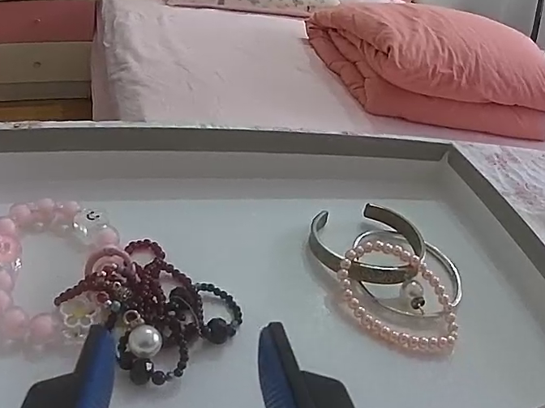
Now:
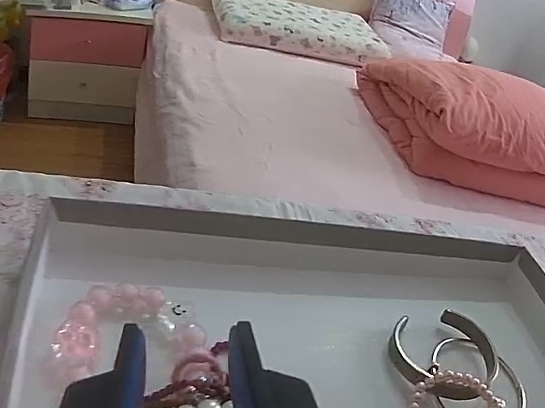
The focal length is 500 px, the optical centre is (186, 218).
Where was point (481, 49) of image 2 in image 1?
out of view
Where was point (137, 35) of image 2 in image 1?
[86, 9]
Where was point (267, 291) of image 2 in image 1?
[185, 198]
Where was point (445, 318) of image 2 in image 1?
[368, 212]
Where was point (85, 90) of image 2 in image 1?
[40, 68]
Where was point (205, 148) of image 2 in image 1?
[156, 106]
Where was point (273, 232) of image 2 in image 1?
[184, 142]
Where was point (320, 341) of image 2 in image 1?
[236, 237]
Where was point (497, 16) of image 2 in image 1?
out of view
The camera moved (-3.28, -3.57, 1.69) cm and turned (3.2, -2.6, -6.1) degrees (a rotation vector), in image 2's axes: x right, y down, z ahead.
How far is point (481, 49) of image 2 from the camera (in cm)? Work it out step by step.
In image 1: out of view, so can't triangulate
Depth ≈ 220.3 cm
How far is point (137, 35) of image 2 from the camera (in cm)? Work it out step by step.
In image 1: (86, 9)
Lens distortion: too large to triangulate
Depth ≈ 172.5 cm
